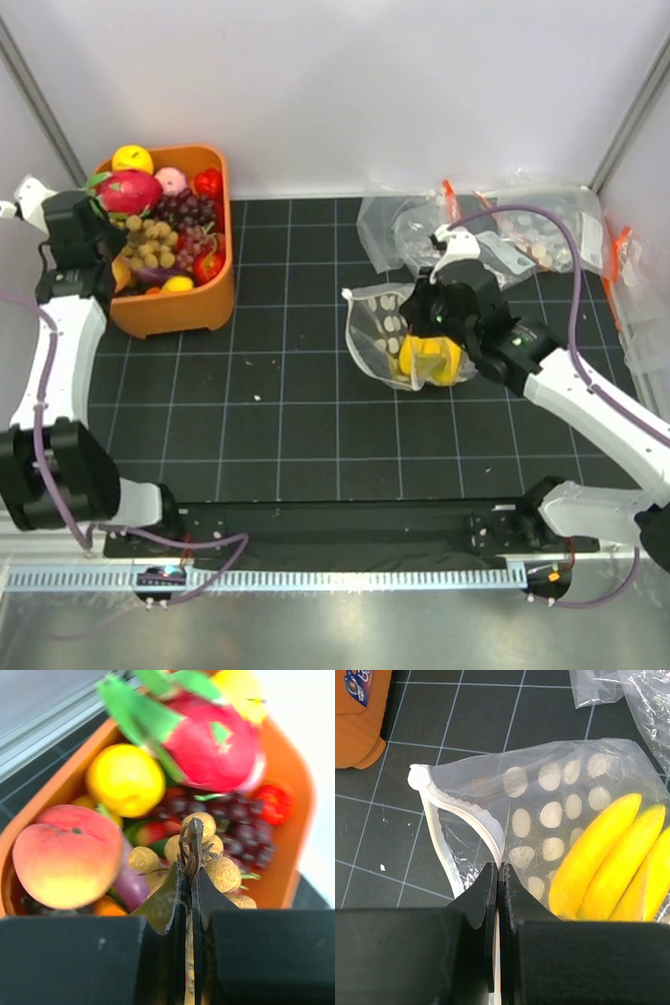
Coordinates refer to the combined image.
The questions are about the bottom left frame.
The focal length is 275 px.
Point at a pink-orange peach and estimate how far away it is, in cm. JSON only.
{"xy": [65, 855], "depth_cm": 18.3}
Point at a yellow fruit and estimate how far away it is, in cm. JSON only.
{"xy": [125, 778], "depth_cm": 25.4}
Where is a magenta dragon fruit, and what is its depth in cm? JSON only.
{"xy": [212, 740], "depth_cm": 24.2}
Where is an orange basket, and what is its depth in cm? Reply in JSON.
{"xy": [294, 775], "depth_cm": 41.2}
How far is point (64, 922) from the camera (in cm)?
3.3
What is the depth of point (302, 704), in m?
0.374
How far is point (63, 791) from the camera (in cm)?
22.9
